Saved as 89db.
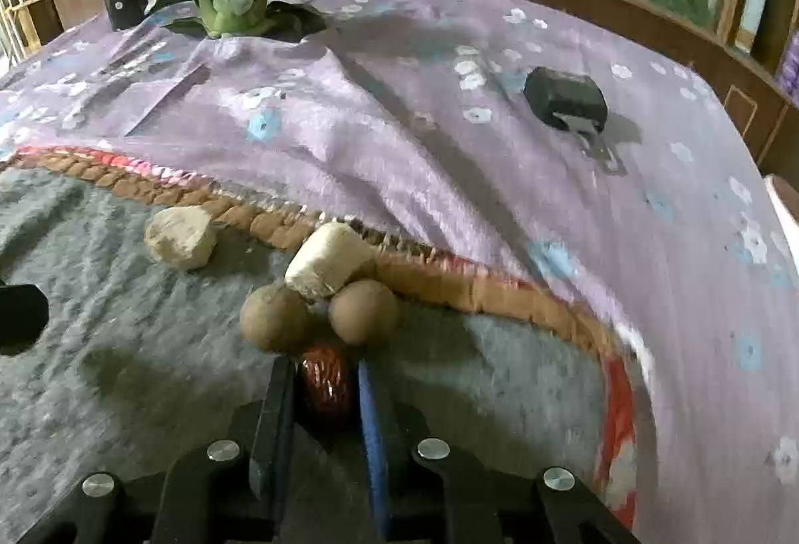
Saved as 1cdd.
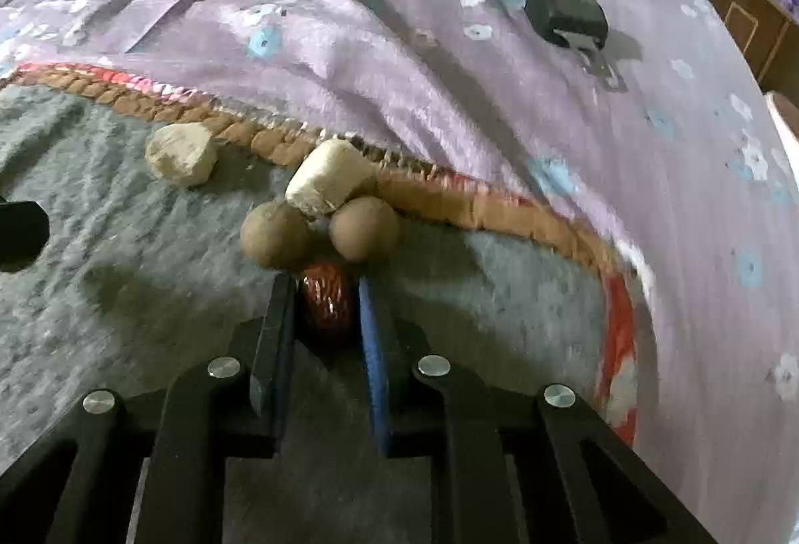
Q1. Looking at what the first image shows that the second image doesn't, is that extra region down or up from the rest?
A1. up

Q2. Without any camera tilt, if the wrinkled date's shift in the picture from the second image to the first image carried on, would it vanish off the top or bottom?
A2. bottom

